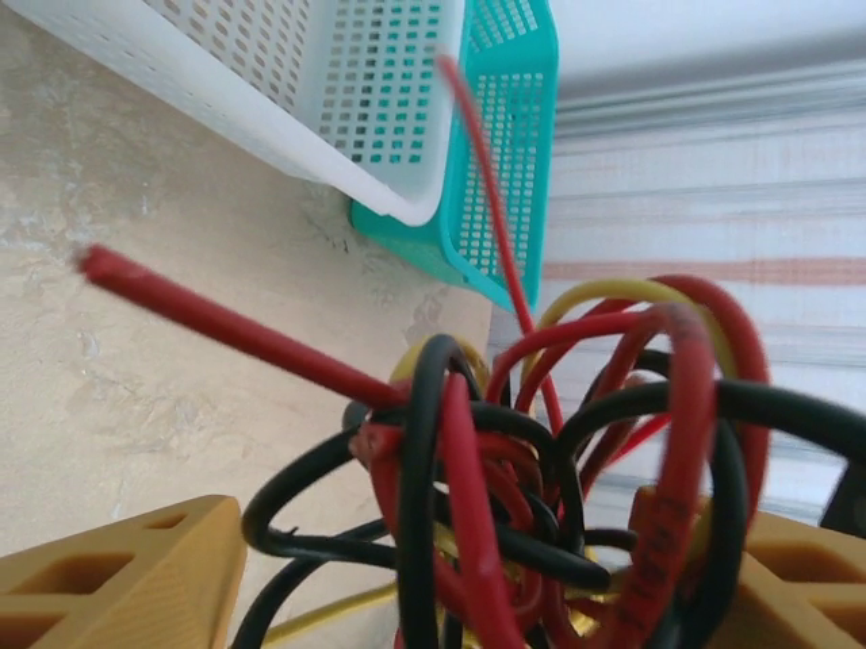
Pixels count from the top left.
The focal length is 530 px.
Input: Where is the white basket at (338, 96) left-right relative to the gripper fingers, and how far? Measure in metres. Number only. Use signs: + is right.
Output: -0.07
Input: Please tell me the depth of the white basket at (338, 96) as seen from the camera. Measure in metres. Number only.
Output: 0.38
Input: What up/down adjustment of the end effector, in its own frame, centers it on the white basket at (338, 96)? Measure in metres. Number only. Use signs: + is up.
Output: 0.05
